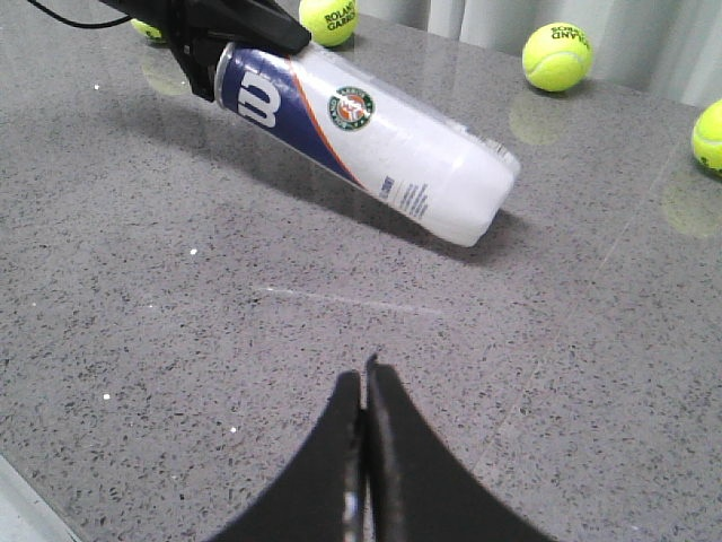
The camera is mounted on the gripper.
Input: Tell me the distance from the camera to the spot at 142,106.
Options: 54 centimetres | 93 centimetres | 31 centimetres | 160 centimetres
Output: 54 centimetres
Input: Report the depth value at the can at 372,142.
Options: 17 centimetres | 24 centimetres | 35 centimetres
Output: 35 centimetres
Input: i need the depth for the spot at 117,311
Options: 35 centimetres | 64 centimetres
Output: 35 centimetres
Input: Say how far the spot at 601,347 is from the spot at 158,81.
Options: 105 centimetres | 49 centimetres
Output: 49 centimetres
